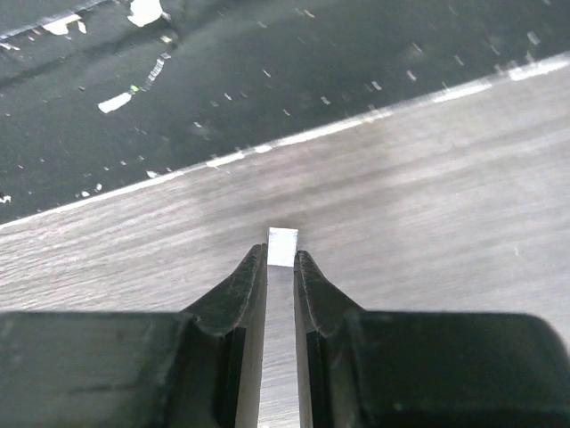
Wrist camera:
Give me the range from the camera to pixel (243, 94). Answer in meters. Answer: 0.124
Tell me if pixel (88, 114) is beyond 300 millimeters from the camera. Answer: Nope.
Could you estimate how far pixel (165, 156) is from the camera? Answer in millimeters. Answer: 136
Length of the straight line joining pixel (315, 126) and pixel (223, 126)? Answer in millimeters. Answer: 34
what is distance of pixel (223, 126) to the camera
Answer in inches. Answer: 5.1
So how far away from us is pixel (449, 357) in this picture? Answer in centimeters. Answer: 3.1
